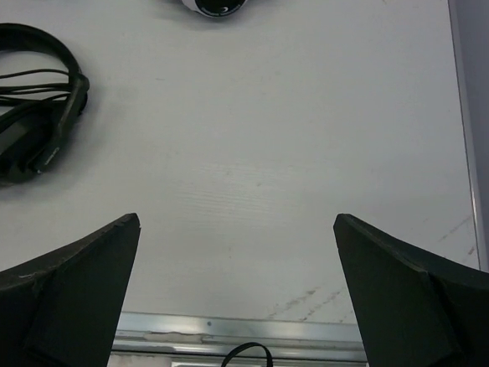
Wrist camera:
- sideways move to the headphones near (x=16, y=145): Left: 210 millimeters.
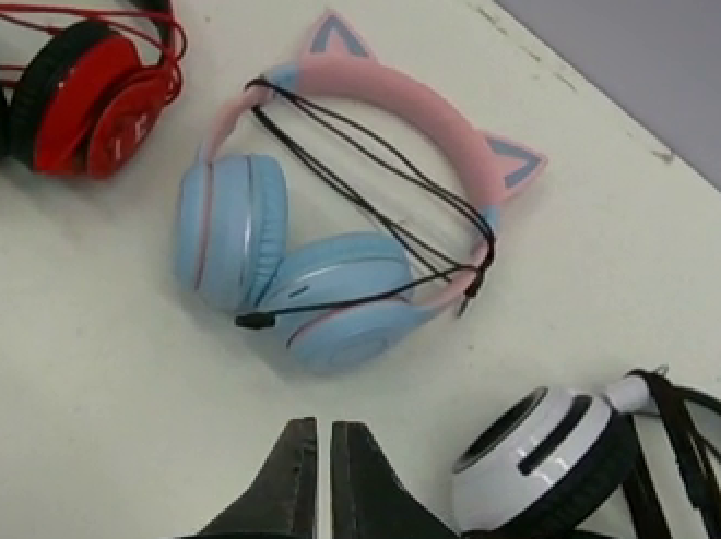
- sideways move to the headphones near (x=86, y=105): Left: 120 millimeters.
